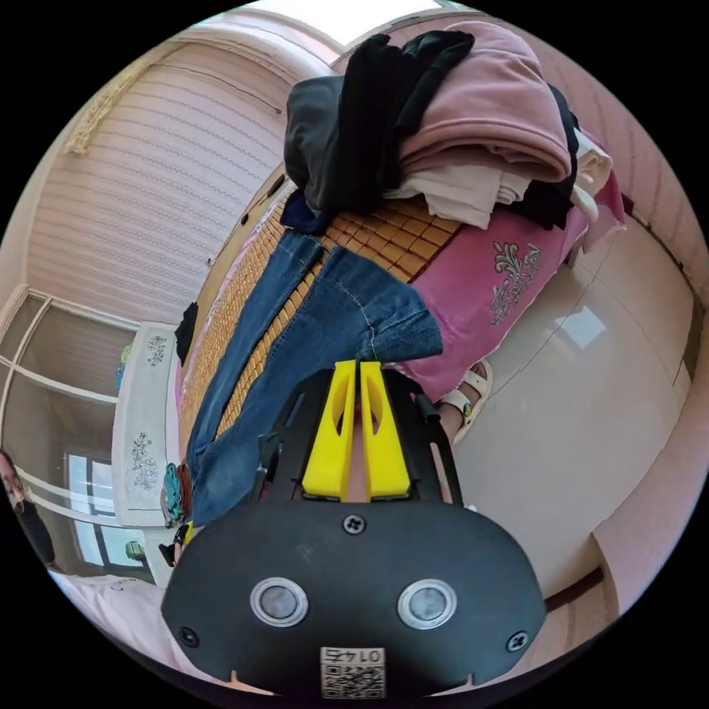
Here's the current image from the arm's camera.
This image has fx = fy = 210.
Measured from the camera, the closer of the spot at x=433, y=529 and the spot at x=491, y=241 is the spot at x=433, y=529.
Looking through the camera, the spot at x=415, y=526 is about four centimetres away.
Of the spot at x=218, y=331 and the spot at x=461, y=459, the more remote from the camera is the spot at x=218, y=331.
The depth of the spot at x=170, y=377 is one hundred fifty-two centimetres.
A string stretched from the spot at x=170, y=377 to the spot at x=415, y=526 would measure two hundred thirty-five centimetres.
From the viewpoint of this photo, the spot at x=399, y=203 is twenty-nine centimetres away.
